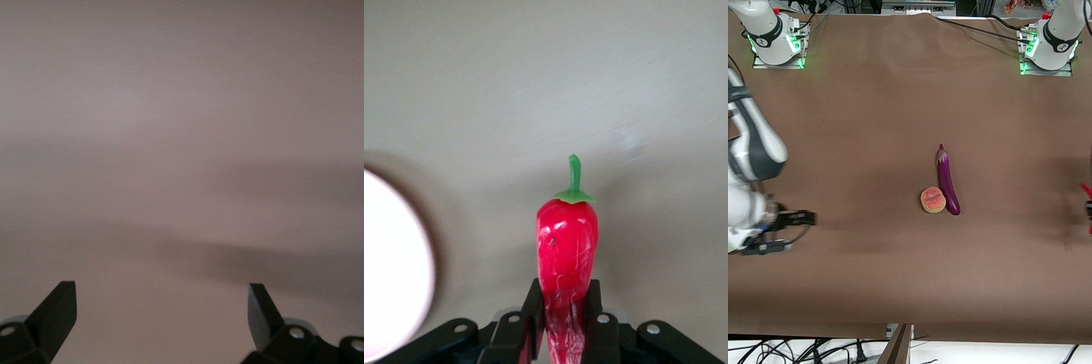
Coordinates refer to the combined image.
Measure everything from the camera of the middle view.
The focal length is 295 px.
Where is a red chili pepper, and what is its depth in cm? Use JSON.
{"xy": [565, 258], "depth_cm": 13.1}
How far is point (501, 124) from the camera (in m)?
0.264
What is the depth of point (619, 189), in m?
0.267
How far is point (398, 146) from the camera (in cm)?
27.3
